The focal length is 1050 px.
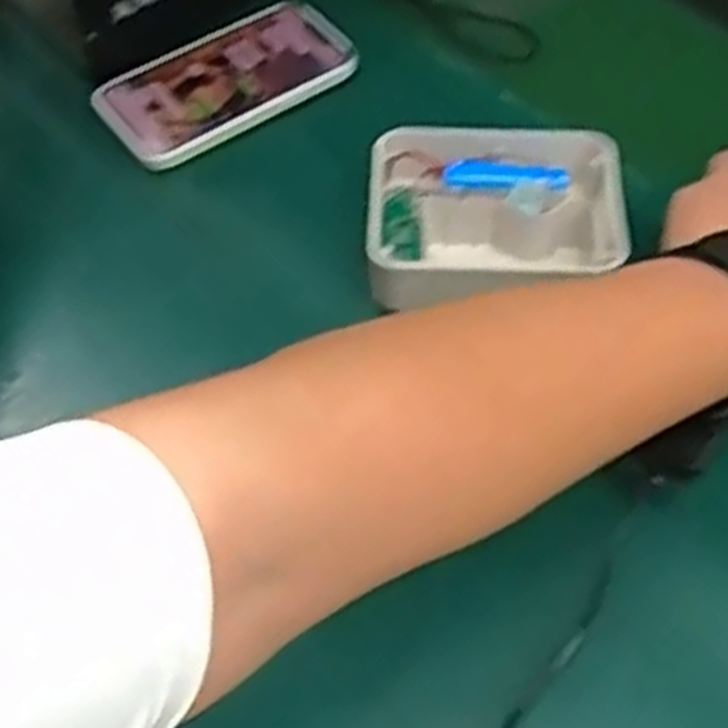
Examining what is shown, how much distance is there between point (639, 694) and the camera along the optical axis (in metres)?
0.431

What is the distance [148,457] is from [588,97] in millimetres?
481

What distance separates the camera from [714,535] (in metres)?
0.450

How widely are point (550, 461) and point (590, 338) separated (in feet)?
0.151

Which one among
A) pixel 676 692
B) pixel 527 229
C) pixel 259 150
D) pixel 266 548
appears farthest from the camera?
pixel 259 150

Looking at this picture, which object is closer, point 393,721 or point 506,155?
point 393,721

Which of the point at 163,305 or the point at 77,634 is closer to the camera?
the point at 77,634

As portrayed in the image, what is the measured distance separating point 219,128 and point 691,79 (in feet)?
1.061

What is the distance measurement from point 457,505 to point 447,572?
133mm

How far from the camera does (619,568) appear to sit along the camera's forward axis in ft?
1.465

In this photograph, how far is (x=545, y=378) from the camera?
13.90 inches

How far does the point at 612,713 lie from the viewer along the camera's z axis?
0.429m

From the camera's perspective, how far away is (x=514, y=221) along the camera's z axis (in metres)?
0.544

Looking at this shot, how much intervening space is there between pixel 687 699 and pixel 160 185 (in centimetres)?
40.2

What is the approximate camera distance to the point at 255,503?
302mm

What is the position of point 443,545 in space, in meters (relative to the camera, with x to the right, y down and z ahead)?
(0.027, 0.062, 0.362)

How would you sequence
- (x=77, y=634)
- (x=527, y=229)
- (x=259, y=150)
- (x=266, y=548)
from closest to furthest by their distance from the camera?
(x=77, y=634) < (x=266, y=548) < (x=527, y=229) < (x=259, y=150)

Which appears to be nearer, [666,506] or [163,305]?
[666,506]

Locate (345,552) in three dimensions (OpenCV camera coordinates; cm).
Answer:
(-0.5, 5.6, 32.0)

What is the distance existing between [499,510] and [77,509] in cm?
14.9

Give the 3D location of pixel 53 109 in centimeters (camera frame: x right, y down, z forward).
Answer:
(-18.9, -15.6, 64.2)

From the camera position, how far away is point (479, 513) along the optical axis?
0.359 metres

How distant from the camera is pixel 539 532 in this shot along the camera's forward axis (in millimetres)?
464
